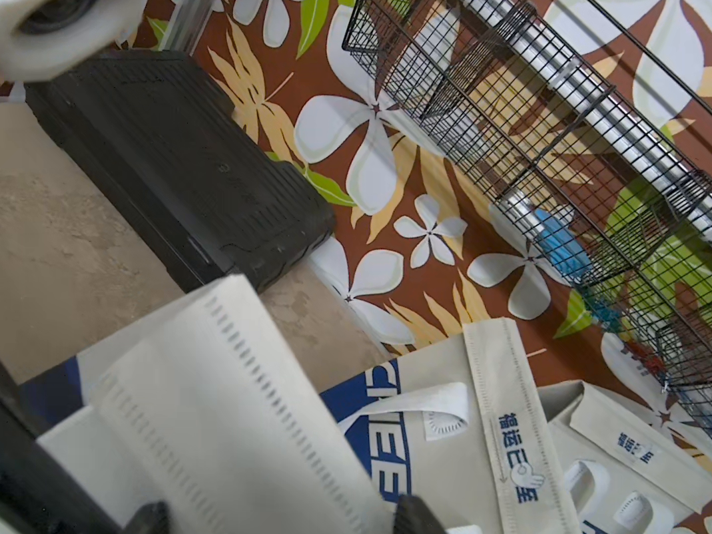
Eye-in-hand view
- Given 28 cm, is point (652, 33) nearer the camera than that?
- No.
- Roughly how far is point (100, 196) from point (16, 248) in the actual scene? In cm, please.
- 12.5 cm.
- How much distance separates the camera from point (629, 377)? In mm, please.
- 615 mm.
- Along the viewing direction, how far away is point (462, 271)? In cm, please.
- 65.5 cm.
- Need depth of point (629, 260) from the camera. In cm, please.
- 53.9 cm.
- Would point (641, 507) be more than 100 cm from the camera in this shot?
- No.
